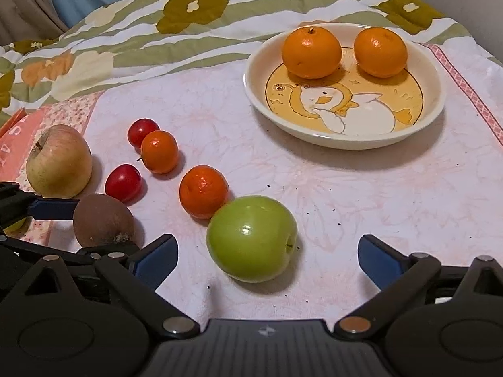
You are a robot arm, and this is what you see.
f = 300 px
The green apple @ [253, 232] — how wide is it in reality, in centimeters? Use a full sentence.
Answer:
The physical width of the green apple @ [253, 232] comes out to 5.2 cm.
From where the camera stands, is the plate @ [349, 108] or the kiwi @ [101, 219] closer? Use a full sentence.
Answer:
Of the kiwi @ [101, 219] and the plate @ [349, 108], the one nearer the lens is the kiwi.
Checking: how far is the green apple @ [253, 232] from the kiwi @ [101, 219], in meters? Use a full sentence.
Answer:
The 3D distance between the green apple @ [253, 232] and the kiwi @ [101, 219] comes to 0.117 m.
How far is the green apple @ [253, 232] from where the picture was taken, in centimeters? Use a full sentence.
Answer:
From where the picture was taken, the green apple @ [253, 232] is about 16.2 cm away.
